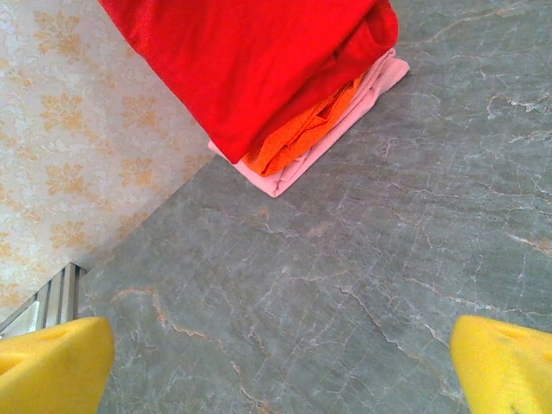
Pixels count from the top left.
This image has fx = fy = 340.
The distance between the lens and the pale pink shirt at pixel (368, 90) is 34.1 centimeters.
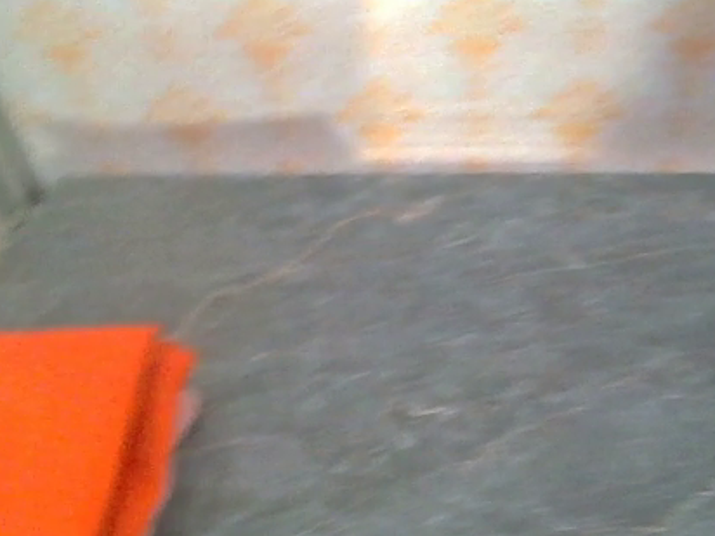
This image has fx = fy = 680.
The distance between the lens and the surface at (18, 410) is 28.7 centimeters.
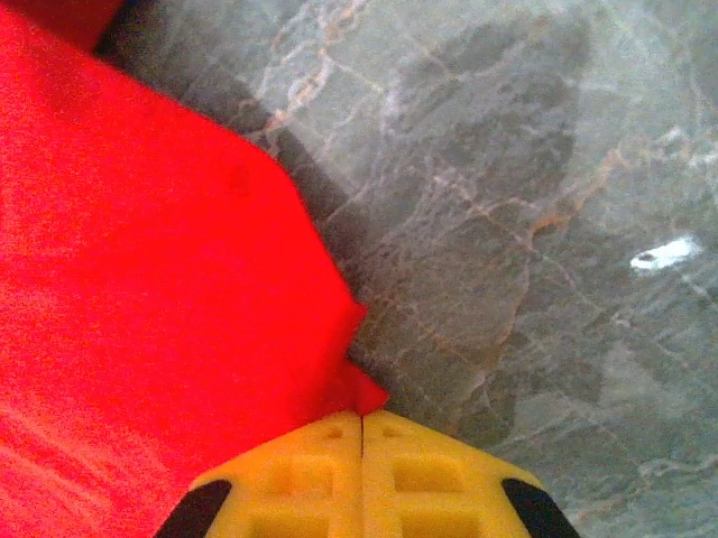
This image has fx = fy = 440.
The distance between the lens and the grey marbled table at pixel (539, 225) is 7.2 centimeters.
